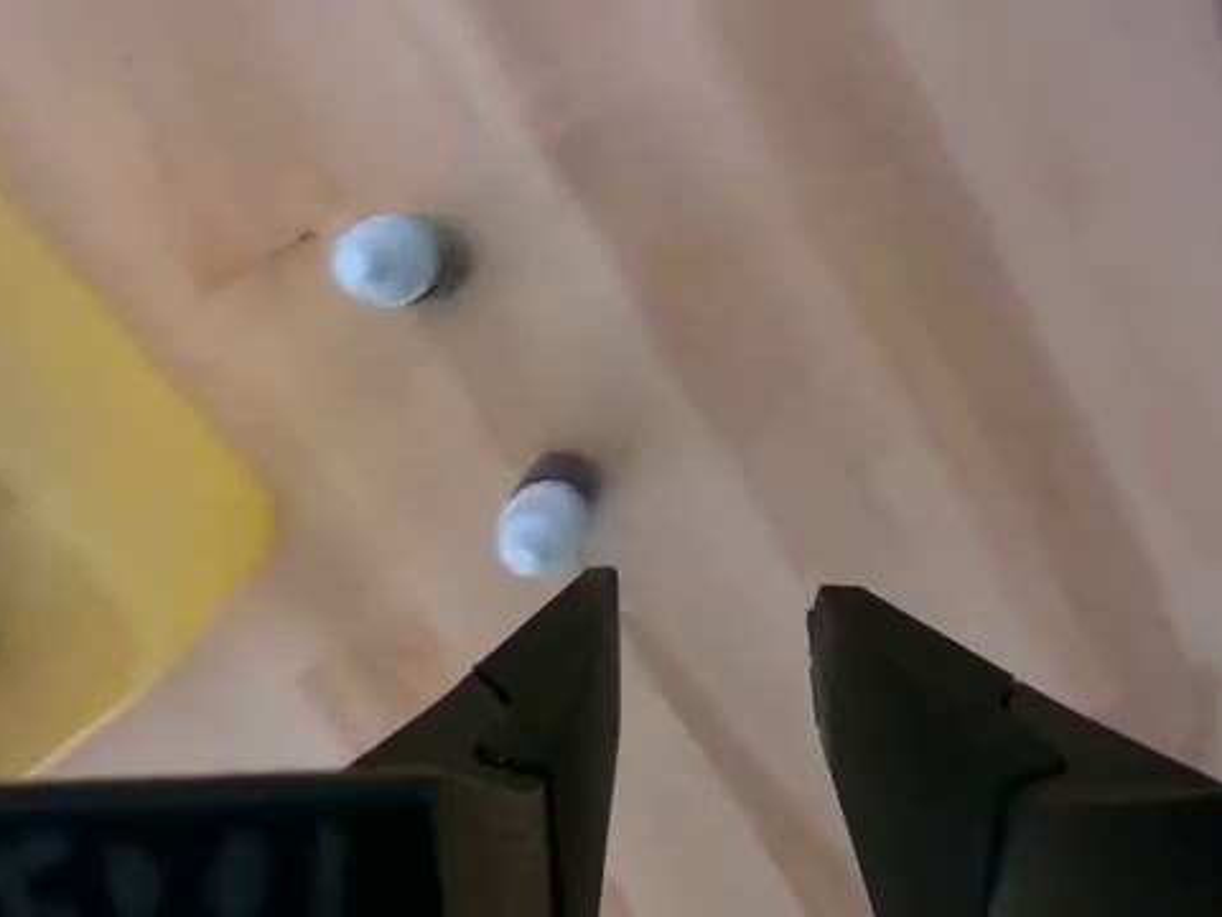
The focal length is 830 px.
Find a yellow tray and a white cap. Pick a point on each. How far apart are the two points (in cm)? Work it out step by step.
Yellow tray: at (113, 543), depth ≈ 21.8 cm
White cap: at (535, 538), depth ≈ 17.5 cm
Gap across the image ≈ 11.9 cm
Depth gap = 21.8 − 17.5 = 4.3 cm
Distance = √(gap across the image² + depth gap²) = √(11.9² + 4.3²) = 12.7 cm
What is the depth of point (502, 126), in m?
0.187
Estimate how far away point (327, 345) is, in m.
0.202
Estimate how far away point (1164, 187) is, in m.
0.184
